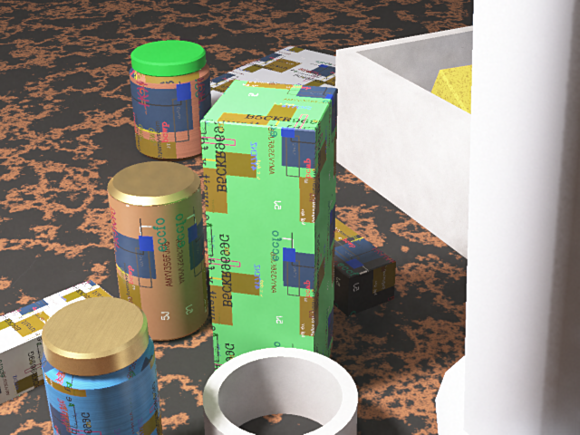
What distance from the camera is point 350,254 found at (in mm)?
719

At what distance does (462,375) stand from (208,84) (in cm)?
56.6

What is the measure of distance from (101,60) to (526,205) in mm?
994

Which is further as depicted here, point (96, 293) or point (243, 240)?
point (96, 293)

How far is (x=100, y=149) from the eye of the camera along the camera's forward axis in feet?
3.230

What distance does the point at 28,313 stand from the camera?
64.2 cm

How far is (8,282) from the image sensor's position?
2.473 feet

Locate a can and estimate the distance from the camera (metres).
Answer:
(160, 246), 0.636 metres

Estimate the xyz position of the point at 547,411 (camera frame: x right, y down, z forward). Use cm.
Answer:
(10.7, 8.1, 37.7)

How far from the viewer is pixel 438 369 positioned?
64.9cm

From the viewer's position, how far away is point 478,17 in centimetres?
32.5

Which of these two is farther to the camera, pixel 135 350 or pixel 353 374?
pixel 353 374

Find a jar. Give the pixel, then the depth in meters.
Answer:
(169, 99), 0.918 meters

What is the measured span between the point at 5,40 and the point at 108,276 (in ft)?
2.278

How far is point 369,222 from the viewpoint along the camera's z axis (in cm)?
83.9

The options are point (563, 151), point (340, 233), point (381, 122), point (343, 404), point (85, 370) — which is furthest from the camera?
point (381, 122)

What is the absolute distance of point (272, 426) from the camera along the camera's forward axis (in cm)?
59.8

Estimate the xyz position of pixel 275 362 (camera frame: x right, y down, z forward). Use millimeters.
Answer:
(-10, 94, 588)

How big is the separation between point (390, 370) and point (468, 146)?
0.205 m
